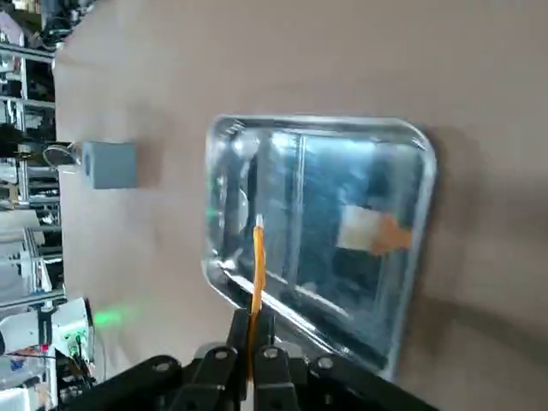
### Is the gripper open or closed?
The gripper looks closed around something thin.

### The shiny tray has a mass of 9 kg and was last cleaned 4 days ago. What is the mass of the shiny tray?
9 kg

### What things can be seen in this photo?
There is a shiny tray, a thin orange object with a pale tip, a small blue-grey block-like object, a black gripper, and some metal framing and equipment.

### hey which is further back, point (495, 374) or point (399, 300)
Point (399, 300)

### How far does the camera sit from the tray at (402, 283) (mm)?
Approximately 229 millimetres

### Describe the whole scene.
A black gripper reaches over a plain brownish surface, with a thin orange object between its jaws. A shiny, rounded rectangular tray sits in front of it, with a white and orange patch showing inside. Along the left side are a small blue-grey object, a green glow on the surface, and cluttered metal framing and equipment.

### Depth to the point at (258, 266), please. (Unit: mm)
Approximately 201 millimetres

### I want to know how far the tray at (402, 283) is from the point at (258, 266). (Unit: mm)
Approximately 104 millimetres

